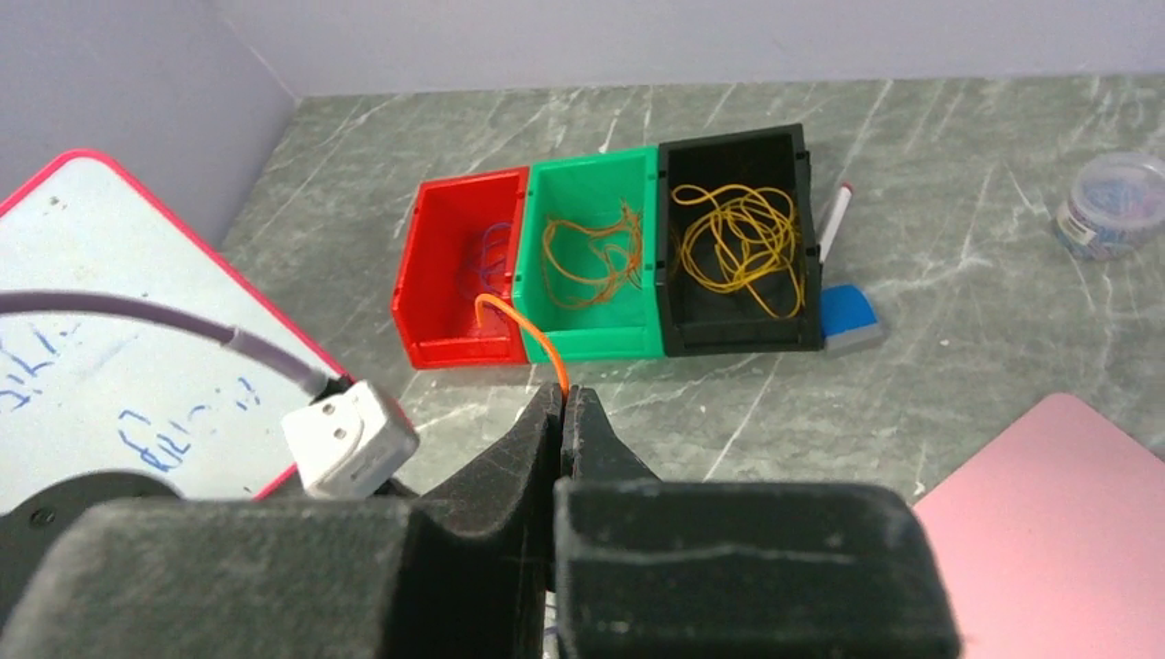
[request] Tell me how wide the blue eraser at column 851, row 326 is.
[reply] ~1.6 inches
[request] Need to know the nearer one: the whiteboard at column 127, row 397 or the pink clipboard at column 1042, row 518.
[reply] the pink clipboard
